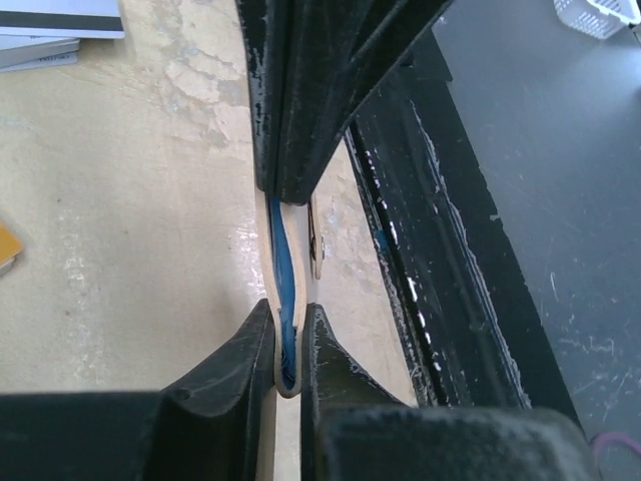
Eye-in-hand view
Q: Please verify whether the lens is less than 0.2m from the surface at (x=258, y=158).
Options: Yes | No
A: Yes
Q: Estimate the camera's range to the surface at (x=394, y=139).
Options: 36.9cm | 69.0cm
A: 36.9cm
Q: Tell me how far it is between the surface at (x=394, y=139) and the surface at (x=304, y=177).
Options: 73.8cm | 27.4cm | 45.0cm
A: 27.4cm
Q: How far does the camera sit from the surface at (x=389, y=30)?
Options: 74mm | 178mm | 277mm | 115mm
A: 115mm
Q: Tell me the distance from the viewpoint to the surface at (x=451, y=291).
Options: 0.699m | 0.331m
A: 0.331m
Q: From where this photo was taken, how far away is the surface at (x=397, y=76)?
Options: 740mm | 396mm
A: 396mm
